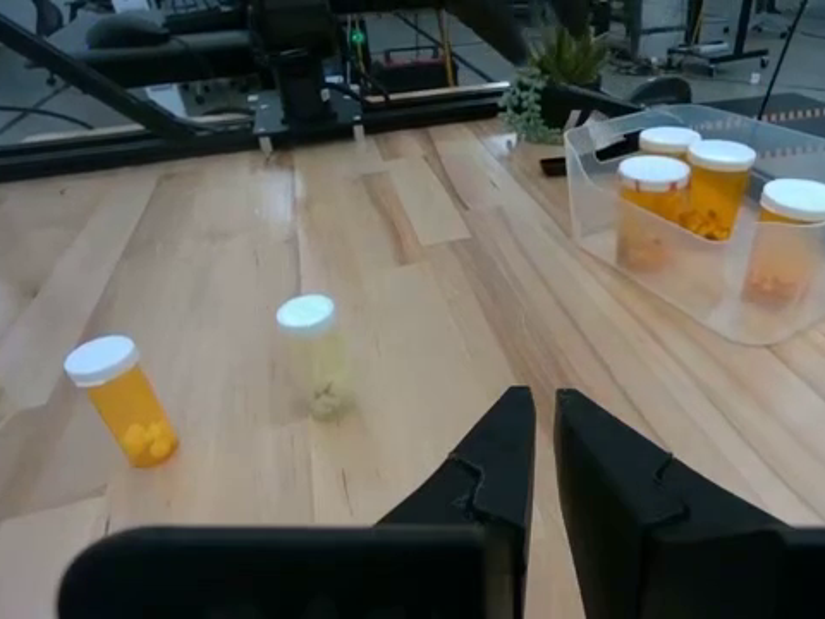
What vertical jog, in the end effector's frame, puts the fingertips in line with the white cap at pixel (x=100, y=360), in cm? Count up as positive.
-4.8
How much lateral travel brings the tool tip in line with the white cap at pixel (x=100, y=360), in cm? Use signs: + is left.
18.3
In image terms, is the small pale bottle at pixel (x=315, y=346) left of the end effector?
Yes
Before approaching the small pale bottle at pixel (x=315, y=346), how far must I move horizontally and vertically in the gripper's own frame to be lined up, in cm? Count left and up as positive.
(9.8, -5.4)
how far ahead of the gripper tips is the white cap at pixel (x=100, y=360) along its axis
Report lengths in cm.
12.1
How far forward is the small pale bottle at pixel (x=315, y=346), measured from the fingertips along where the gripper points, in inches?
5.9
